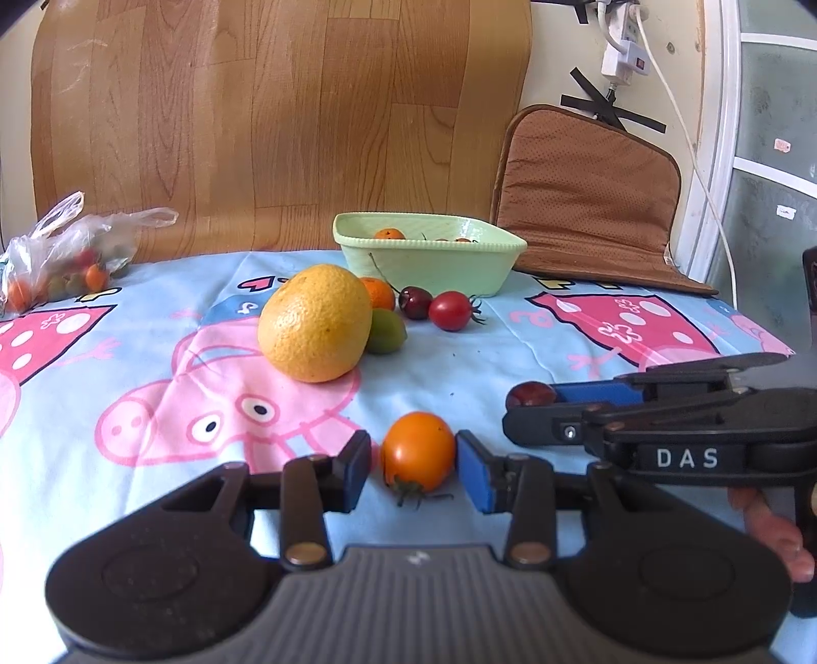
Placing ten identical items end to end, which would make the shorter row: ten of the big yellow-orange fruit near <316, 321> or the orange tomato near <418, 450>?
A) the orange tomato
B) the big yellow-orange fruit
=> A) the orange tomato
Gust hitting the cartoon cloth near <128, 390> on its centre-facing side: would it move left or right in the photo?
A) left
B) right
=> A) left
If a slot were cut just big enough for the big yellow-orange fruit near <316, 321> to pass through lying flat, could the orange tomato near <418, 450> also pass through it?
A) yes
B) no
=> A) yes
